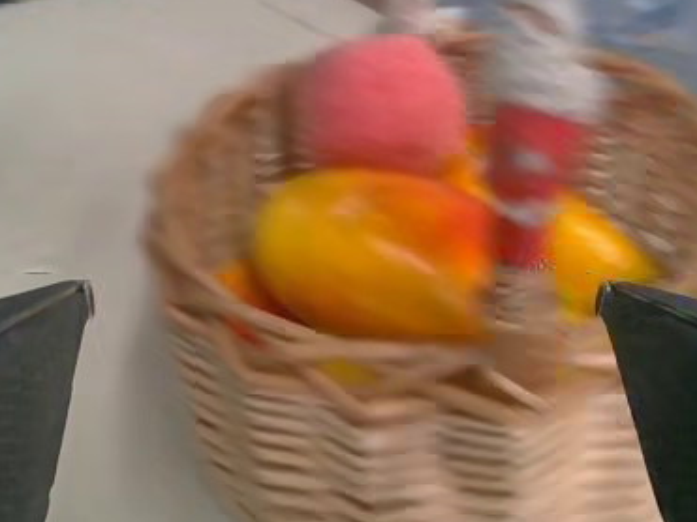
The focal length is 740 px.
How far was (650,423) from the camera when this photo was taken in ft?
0.299

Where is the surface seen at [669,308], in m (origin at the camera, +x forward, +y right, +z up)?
(0.088, 0.037, -0.006)

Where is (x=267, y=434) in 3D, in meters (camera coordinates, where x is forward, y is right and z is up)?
(0.188, -0.021, -0.044)

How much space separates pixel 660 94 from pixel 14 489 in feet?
0.914

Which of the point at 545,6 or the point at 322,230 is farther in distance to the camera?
the point at 322,230

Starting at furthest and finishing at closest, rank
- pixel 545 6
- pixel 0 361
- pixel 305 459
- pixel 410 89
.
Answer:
1. pixel 410 89
2. pixel 305 459
3. pixel 545 6
4. pixel 0 361

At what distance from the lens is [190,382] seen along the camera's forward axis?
0.215 metres

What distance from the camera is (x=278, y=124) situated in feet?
0.936

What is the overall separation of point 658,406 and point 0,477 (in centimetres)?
7.3

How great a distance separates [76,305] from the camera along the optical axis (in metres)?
0.096

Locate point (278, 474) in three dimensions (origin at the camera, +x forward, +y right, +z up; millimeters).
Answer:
(198, -19, -57)

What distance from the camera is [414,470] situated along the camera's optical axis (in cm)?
18.4

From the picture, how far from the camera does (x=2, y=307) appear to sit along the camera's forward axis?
0.268 feet

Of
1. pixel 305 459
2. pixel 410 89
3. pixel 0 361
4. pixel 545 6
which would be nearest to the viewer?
pixel 0 361

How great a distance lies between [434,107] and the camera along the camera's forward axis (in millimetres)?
261

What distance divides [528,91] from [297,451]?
0.106m

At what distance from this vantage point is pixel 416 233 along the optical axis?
8.52 inches

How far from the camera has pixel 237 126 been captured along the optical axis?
27.4 centimetres

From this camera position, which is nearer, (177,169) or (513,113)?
(513,113)

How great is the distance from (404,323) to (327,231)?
0.130 feet

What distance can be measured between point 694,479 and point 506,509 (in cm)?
10.9

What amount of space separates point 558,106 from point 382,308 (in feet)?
0.287

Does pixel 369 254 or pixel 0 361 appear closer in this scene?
pixel 0 361
